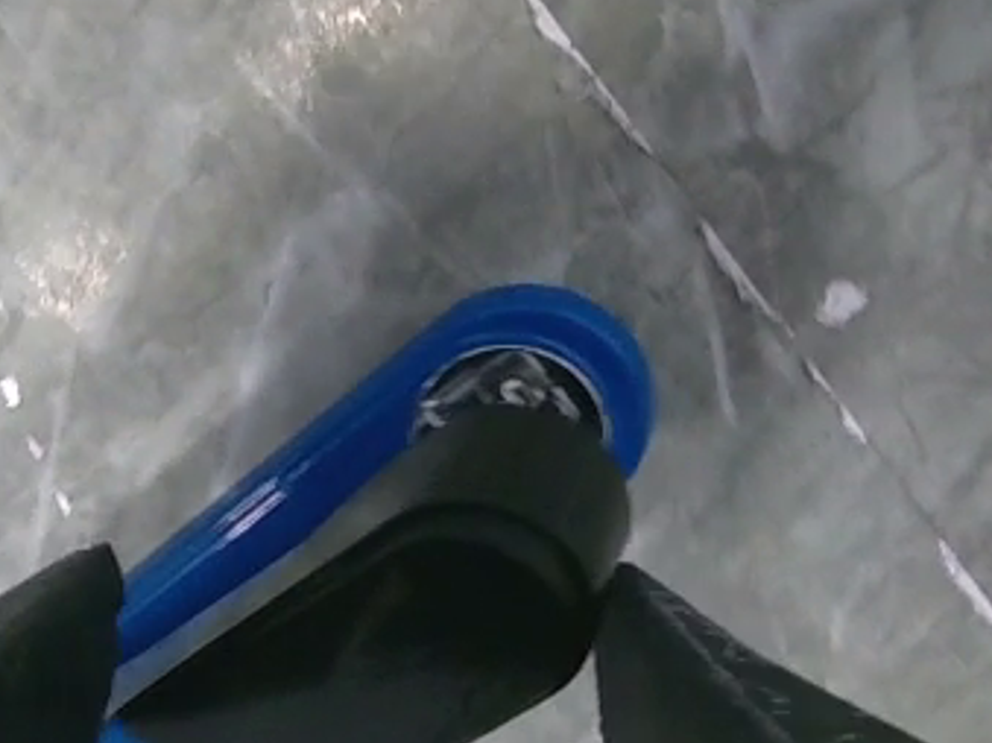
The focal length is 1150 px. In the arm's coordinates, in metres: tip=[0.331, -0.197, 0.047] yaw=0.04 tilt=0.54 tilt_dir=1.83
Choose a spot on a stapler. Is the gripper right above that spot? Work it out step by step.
Stapler: pixel (349, 498)
Going straight down, the gripper lands at: (354, 582)
Error right in the picture ~ 0.000 m
Error up in the picture ~ 0.013 m
Picture right, in the arm's axes = (cos(yaw), sin(yaw)) = (cos(0.04), sin(0.04)) = (0.999, 0.040)
Picture up, in the arm's axes = (-sin(yaw), cos(yaw)) = (-0.040, 0.999)
Move = error right * picture right + error up * picture up = 0.000 * (0.999, 0.040) + 0.013 * (-0.040, 0.999) = (-0.001, 0.013) m
Target = tip + move = (0.331, -0.197) + (-0.001, 0.013) = (0.330, -0.184) m
Distance to move = sqrt((-0.001)**2 + 0.013**2) = 0.013 m
Lined up (within 0.02 m)? 0.013 < 0.02, so yes
